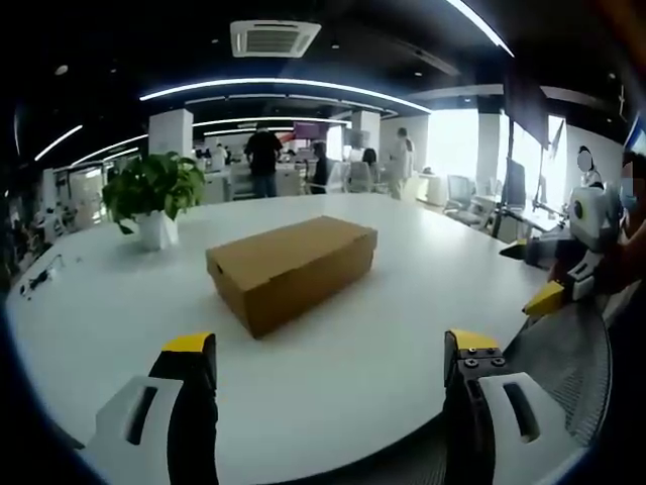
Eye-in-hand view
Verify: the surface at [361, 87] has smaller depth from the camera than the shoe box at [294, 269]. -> No
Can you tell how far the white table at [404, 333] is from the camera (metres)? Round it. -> 0.29 metres
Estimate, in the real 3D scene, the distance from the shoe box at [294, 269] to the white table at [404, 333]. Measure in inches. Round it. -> 8 inches
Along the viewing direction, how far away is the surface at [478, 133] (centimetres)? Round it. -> 368 centimetres
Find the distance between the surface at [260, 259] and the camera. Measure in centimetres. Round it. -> 31 centimetres
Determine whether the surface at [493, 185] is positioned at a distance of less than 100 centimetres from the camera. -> No
